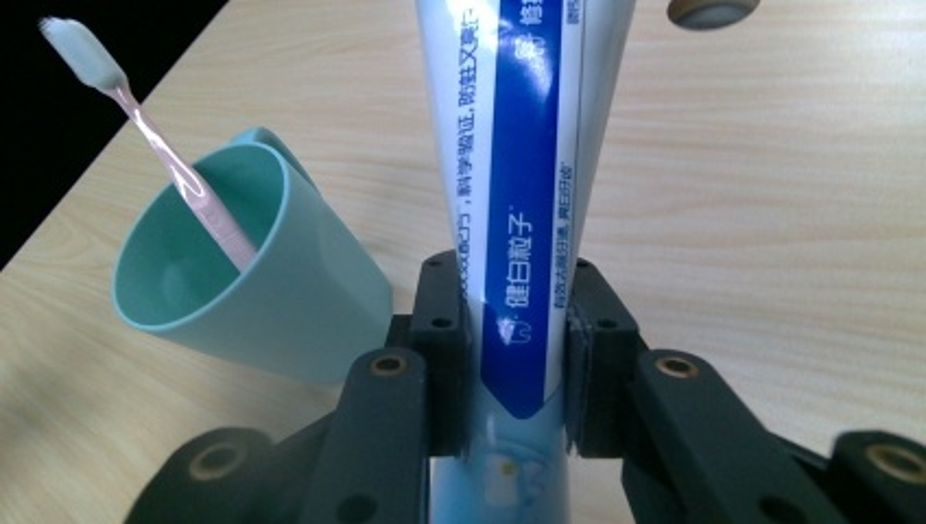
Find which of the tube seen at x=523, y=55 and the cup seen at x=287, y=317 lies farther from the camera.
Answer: cup
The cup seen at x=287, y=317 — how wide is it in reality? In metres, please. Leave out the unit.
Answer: 0.08
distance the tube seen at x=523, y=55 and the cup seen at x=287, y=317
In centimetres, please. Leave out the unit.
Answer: 14
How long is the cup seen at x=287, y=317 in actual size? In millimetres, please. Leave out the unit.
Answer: 111
